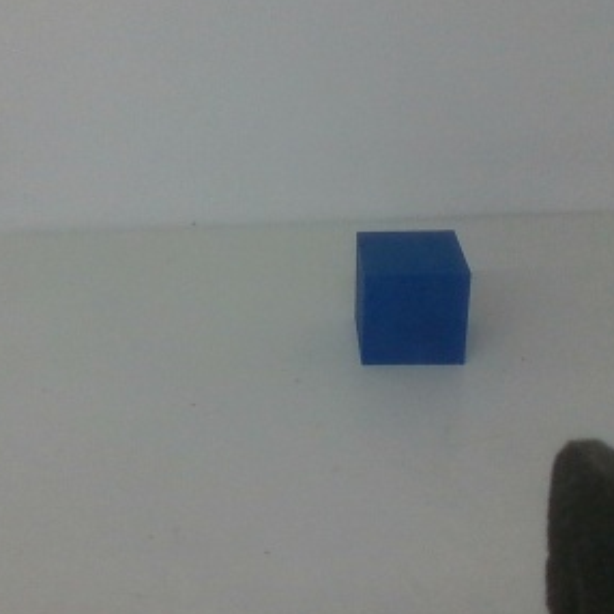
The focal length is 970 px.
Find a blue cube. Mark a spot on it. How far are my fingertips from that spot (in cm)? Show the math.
Where the fingertips would meet: at (270, 513), depth ~ 11.9 cm
Blue cube: at (413, 282), depth ~ 46.1 cm
Forward = object depth - fingertip depth = 46.1 - 11.9 = 34.2 cm
Right of the fingertips ~ 7.8 cm
Down from the fingertips ~ -2.7 cm
Straight-line distance = sqrt(forward**2 + right**2 + down**2) = sqrt(34.2**2 + 7.8**2 + (-2.7)**2) = 35.2 cm
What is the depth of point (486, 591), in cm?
34.5
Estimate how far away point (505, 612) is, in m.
0.336
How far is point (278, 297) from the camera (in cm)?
55.7
